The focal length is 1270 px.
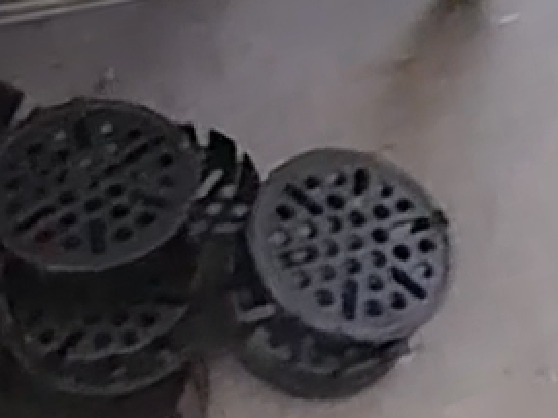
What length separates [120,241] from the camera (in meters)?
0.792

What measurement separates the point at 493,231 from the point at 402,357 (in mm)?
122

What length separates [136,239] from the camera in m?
0.793

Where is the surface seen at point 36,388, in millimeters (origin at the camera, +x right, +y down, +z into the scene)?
(-147, 109, 779)

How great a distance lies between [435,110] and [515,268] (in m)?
0.153

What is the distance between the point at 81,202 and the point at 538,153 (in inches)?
13.41

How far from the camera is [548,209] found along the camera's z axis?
90.1cm

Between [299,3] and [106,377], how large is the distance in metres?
0.347

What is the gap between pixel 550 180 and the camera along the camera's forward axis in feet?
3.012

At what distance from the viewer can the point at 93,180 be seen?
32.21 inches

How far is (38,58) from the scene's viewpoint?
0.959 meters

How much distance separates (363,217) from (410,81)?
0.680 ft

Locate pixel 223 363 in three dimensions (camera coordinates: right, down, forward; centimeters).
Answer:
(-3.5, 9.7, 79.9)

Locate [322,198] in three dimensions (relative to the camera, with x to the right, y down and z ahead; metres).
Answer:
(0.028, -0.006, 0.814)

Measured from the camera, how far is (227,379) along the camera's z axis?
2.640 ft

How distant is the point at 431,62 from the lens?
98.7cm

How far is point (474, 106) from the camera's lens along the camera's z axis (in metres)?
0.963
